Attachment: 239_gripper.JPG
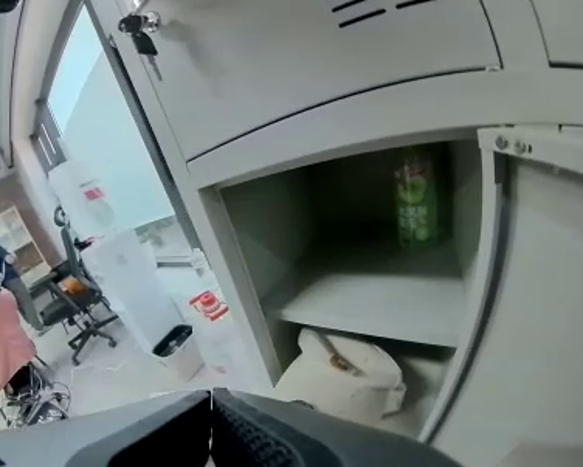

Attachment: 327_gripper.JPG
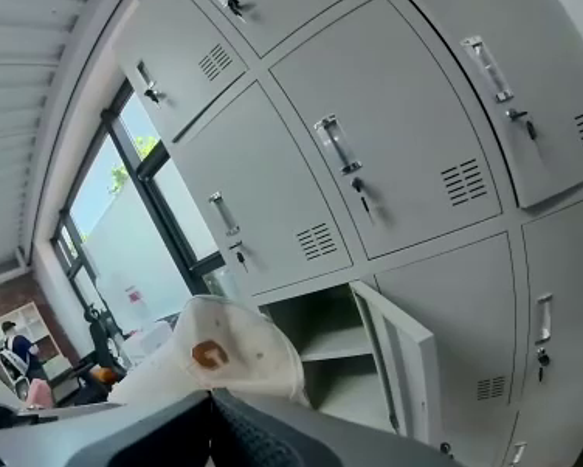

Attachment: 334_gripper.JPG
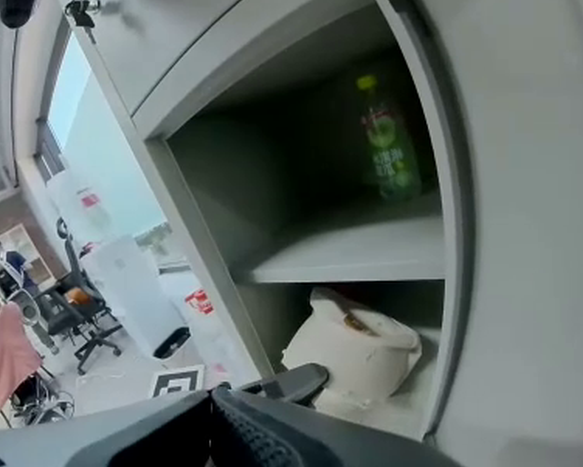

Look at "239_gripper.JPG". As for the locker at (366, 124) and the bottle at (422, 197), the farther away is the bottle.
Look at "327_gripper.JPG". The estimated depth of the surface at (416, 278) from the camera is 18 inches.
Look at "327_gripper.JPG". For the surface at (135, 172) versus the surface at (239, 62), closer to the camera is the surface at (239, 62).
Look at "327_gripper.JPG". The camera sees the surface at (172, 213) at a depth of 60 inches.
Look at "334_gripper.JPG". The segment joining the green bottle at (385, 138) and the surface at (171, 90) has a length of 11 inches.
